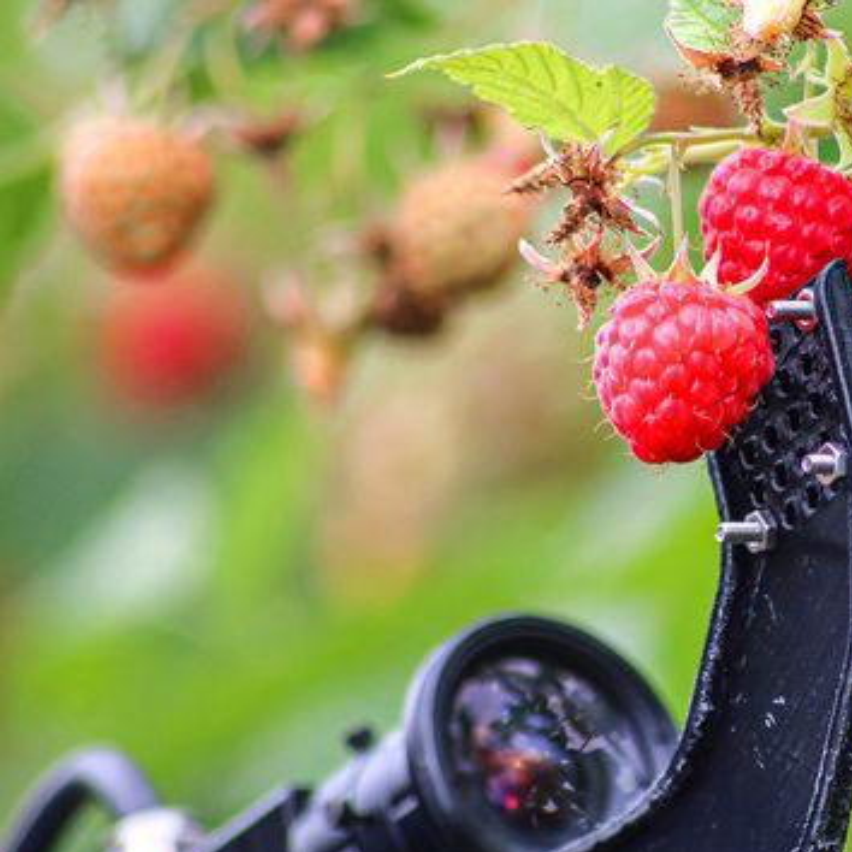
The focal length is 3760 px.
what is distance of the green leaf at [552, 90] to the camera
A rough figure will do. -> Depth: 46 cm.
